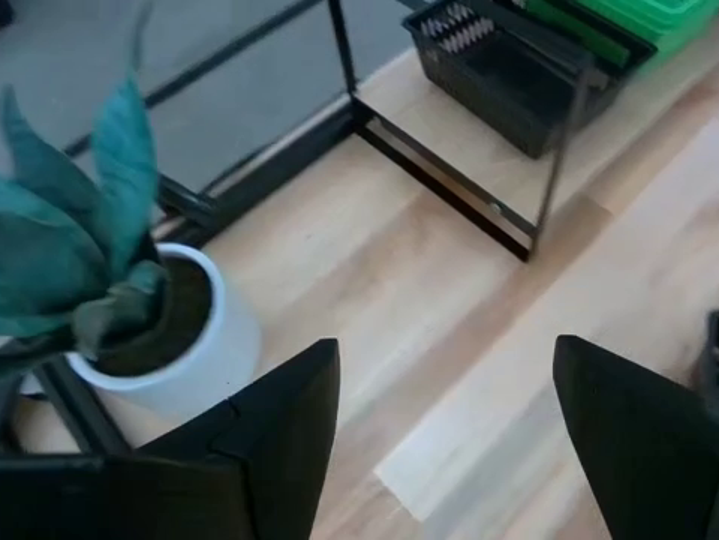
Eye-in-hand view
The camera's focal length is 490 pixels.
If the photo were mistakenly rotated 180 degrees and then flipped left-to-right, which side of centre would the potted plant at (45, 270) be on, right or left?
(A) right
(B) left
B
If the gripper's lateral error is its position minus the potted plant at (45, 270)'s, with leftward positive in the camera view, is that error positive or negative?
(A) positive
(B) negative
B
